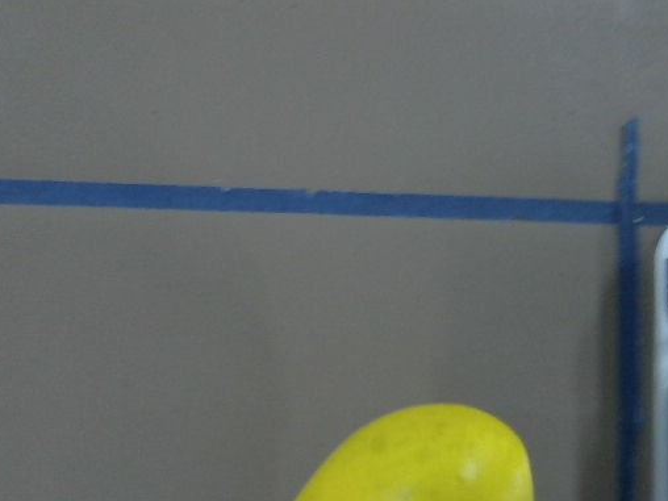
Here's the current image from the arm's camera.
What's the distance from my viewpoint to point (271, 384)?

Roughly 22.9 cm.

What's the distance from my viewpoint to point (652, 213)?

Roughly 24.5 cm.

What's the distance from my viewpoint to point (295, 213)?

Roughly 23.9 cm.

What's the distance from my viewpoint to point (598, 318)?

Roughly 23.8 cm.

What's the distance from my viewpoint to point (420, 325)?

Roughly 23.5 cm.

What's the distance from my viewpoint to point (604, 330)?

Roughly 23.8 cm.

